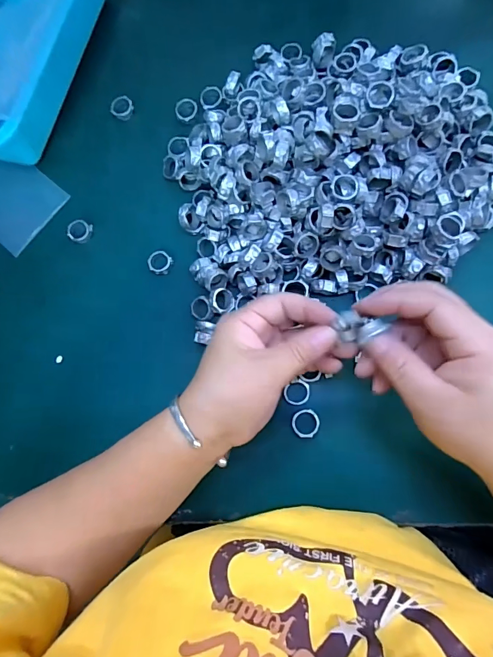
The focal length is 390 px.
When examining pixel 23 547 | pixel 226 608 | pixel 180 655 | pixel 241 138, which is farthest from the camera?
pixel 241 138

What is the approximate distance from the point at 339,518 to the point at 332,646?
111mm

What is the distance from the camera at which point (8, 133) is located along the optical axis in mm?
332

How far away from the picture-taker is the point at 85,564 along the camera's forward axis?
0.245 m

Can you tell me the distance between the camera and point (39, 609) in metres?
0.211

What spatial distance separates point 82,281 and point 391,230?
0.923ft

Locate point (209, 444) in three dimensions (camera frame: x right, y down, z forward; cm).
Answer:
(-2.3, 7.4, 25.2)

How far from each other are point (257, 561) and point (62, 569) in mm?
127

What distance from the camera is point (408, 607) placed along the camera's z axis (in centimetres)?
19.7

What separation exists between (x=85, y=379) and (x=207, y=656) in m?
0.257

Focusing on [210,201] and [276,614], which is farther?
[210,201]

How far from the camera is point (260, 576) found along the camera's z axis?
0.657 ft

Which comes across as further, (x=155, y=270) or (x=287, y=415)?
(x=155, y=270)

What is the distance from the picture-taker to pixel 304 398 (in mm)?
328

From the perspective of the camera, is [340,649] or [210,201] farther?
[210,201]

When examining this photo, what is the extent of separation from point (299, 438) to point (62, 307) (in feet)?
0.820

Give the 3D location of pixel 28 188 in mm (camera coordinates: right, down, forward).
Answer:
(-218, -140, 395)

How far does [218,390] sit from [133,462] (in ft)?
0.239

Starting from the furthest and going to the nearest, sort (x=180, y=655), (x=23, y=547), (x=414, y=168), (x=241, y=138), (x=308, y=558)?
(x=241, y=138) → (x=414, y=168) → (x=23, y=547) → (x=308, y=558) → (x=180, y=655)

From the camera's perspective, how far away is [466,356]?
0.213 m

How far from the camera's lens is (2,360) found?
378mm

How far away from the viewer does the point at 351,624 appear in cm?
18.9

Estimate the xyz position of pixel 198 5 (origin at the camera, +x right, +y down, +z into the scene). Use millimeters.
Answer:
(-51, -343, 419)
